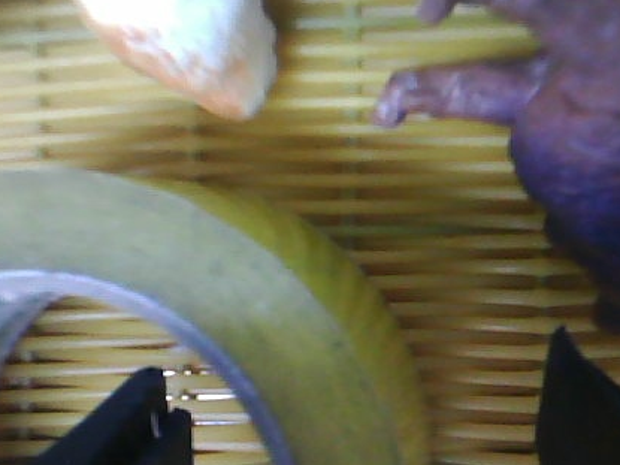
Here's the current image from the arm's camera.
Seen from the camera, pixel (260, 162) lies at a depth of 15.2 cm.
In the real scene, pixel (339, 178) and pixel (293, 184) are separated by 1.0 cm, point to point.
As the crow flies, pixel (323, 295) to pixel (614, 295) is 5.3 cm.
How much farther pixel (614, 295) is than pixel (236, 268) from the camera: 2.3 cm.
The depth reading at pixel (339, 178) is 15.0 cm.
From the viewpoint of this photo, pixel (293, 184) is 15.2 cm away.
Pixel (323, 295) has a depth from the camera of 10.5 cm.
